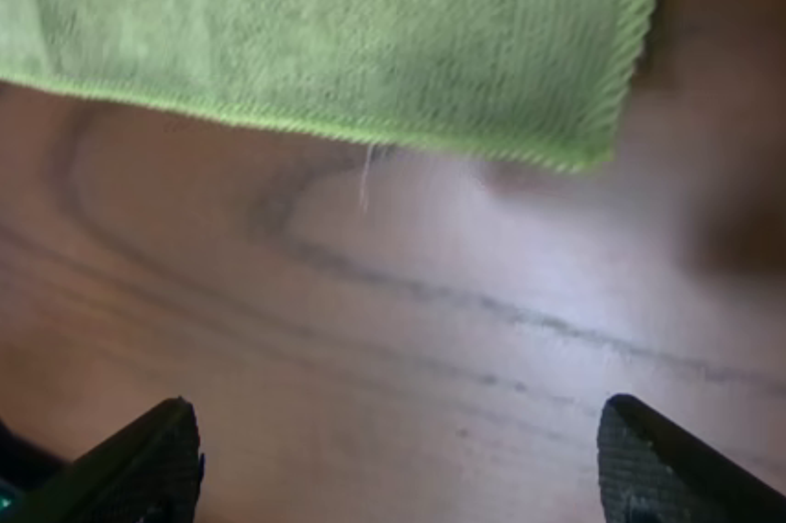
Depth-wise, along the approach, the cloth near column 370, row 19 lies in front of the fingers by 5.4 centimetres.
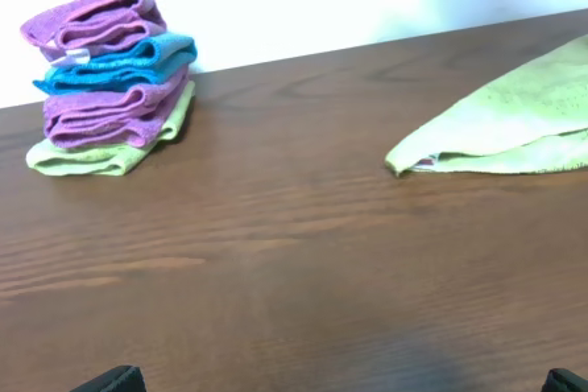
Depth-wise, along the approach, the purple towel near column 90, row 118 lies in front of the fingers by 33.6 centimetres.
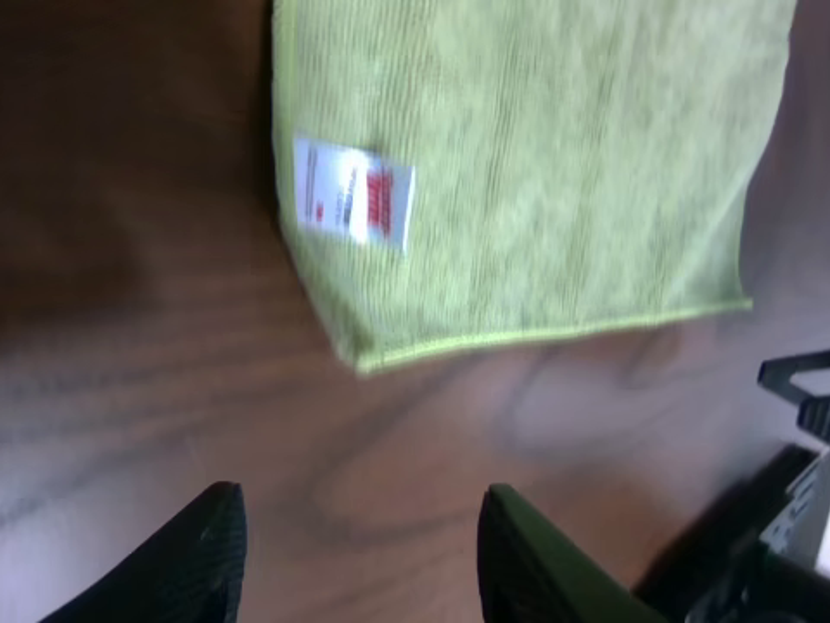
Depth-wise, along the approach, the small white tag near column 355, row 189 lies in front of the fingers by 8.1 centimetres.
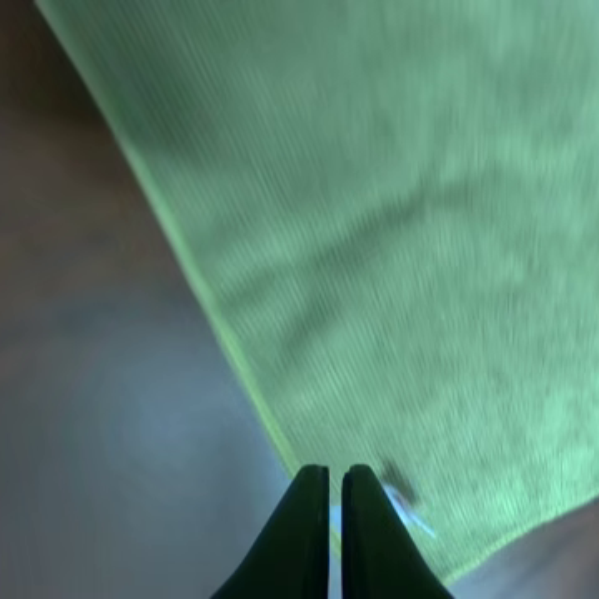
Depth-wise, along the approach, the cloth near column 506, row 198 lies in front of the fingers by 11.2 centimetres.
